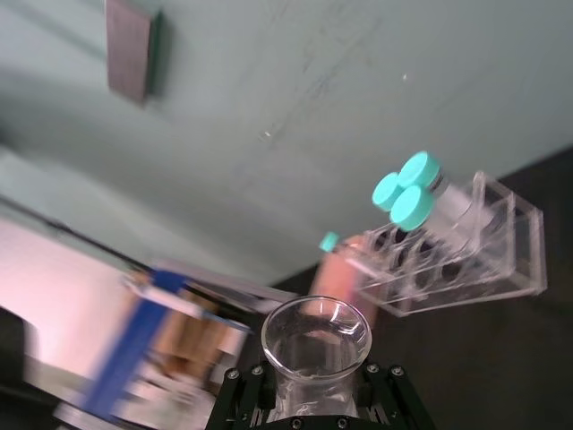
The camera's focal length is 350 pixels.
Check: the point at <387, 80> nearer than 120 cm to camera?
yes
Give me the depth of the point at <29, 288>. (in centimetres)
From the viewpoint of this photo, the point at <29, 288> is 137.1 cm away.
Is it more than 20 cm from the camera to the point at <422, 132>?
yes
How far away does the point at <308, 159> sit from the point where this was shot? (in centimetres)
The picture puts the point at <308, 159> at a depth of 69.0 cm.
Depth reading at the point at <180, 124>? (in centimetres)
The point at <180, 124> has a depth from the camera of 70.7 cm.
